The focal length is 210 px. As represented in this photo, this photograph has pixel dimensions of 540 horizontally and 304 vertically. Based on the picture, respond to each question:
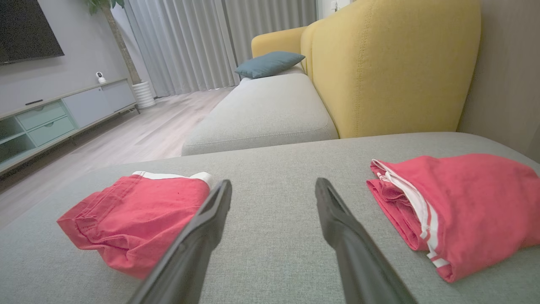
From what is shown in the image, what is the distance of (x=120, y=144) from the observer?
1.916m

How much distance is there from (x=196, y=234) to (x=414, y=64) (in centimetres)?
61.6

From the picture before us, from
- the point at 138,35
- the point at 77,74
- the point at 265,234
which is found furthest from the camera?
the point at 138,35

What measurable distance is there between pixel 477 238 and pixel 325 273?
6.21 inches

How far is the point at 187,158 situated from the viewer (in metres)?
0.549

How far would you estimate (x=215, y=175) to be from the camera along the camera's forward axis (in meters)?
0.421

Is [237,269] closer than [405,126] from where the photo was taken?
Yes

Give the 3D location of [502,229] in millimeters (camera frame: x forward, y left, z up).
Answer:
(205, -244, -63)

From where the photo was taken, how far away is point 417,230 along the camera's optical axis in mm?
232

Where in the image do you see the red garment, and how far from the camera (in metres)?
(134, 215), 0.264 metres

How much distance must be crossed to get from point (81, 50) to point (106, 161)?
6.329 feet

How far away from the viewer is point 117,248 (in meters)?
0.232

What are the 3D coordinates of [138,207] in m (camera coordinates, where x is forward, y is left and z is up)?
(0.284, 0.183, -0.054)

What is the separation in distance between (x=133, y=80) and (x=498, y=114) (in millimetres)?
3884

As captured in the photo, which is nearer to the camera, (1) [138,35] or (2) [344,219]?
(2) [344,219]

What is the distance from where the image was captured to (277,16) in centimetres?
318.0

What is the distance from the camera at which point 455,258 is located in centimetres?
19.1

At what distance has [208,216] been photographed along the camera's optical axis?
85mm

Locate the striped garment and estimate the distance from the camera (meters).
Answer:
(455, 207), 0.229 meters
